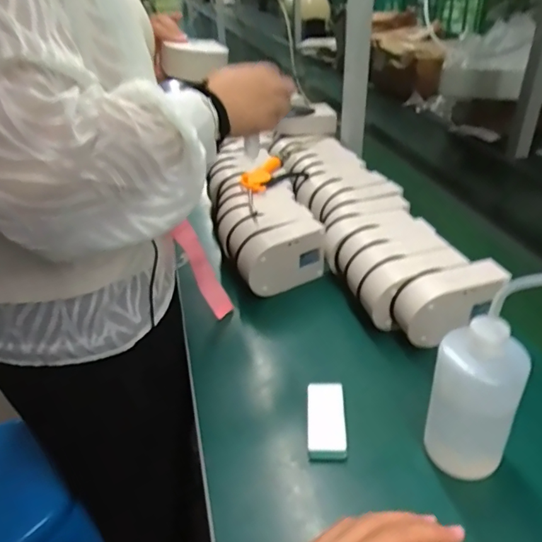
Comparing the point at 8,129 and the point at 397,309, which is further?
the point at 397,309

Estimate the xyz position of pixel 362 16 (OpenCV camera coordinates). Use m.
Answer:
(0.171, -0.476, 0.877)

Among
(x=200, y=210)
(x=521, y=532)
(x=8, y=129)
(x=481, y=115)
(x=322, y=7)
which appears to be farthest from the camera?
(x=322, y=7)

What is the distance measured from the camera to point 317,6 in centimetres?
239.9

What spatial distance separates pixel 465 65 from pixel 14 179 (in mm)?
1160

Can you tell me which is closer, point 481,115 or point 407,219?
point 407,219

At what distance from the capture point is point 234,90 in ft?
1.77

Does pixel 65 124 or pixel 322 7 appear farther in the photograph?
pixel 322 7

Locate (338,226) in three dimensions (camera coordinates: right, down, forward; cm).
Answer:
(10.5, -7.0, 73.8)

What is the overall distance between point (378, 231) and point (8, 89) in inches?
20.05

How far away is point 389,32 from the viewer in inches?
70.06

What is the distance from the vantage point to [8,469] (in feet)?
2.72

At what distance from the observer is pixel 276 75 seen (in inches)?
22.23

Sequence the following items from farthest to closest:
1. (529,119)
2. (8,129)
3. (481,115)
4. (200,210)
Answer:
(481,115)
(529,119)
(200,210)
(8,129)

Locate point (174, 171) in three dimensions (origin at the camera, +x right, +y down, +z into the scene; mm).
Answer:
(-95, -99, 466)

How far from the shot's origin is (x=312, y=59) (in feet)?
7.39

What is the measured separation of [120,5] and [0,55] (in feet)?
0.62

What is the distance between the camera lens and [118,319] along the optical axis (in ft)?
1.91

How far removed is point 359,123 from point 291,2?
1.63 metres

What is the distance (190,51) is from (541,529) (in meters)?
0.78

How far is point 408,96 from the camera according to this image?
1.60 m

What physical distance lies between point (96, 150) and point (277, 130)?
76.2 cm

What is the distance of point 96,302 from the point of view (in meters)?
0.56
